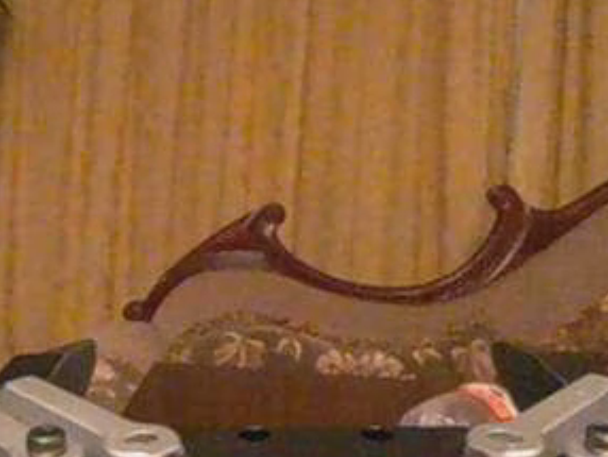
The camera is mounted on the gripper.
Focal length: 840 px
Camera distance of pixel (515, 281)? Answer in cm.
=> roughly 205.8 centimetres
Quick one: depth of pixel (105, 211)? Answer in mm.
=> roughly 2563 millimetres
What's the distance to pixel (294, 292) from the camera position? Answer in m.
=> roughly 2.014 metres
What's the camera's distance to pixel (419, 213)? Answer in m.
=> roughly 2.598 metres
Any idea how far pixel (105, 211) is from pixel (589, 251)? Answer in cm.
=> roughly 140.1 centimetres
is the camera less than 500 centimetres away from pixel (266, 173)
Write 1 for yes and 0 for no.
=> 1
